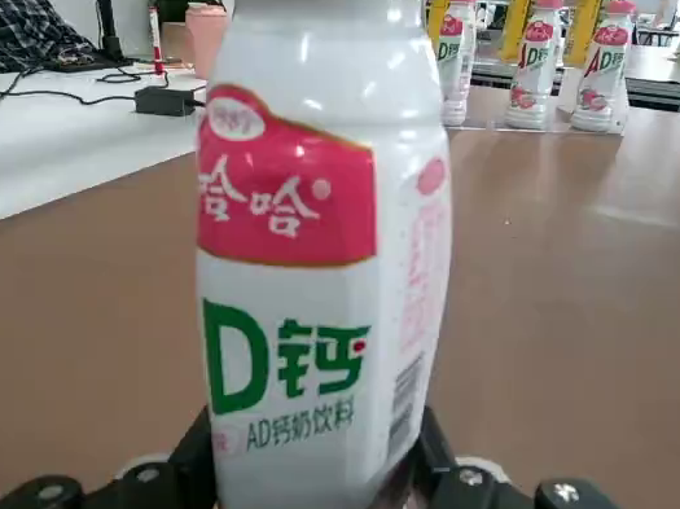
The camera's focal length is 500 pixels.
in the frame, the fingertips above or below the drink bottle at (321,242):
below
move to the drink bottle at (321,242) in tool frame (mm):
right 5; up 63; back 70
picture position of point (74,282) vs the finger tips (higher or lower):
higher
